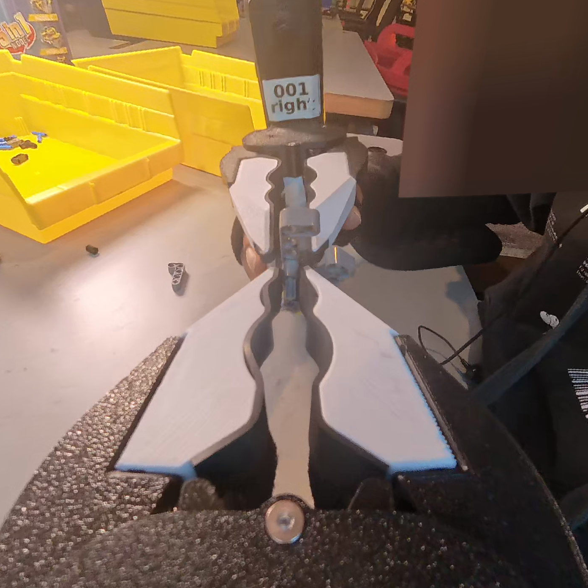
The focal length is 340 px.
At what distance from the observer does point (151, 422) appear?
0.071 meters

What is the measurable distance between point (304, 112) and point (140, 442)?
0.252m

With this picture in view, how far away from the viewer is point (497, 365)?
9.46 inches

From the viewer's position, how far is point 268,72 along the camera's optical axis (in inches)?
9.14

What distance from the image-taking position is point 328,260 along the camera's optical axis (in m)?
0.170

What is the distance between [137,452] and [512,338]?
0.256 meters

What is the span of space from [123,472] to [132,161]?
0.384 m

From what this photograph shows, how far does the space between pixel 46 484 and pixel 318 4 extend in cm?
25.7

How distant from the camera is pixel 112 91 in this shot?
432mm

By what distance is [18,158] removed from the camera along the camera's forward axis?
0.444 metres

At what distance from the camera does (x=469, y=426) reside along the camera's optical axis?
71mm

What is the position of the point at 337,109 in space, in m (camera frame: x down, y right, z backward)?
(-0.344, 0.082, -0.652)

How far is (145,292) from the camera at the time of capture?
300 mm

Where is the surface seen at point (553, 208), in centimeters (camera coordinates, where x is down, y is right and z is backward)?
(-6.2, 19.0, -25.1)

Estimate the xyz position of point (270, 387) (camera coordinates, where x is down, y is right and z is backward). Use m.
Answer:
(0.067, -0.017, -0.240)

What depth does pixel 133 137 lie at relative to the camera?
1.482ft

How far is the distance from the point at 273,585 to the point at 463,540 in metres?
0.028
